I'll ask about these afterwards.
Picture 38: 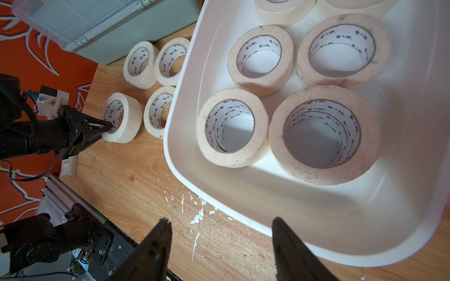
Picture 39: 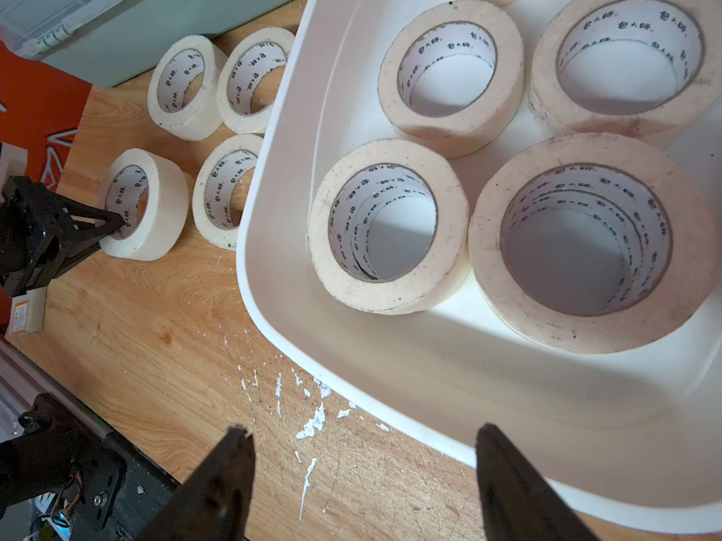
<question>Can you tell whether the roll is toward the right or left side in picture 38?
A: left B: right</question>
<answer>B: right</answer>
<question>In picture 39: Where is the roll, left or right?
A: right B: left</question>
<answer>A: right</answer>
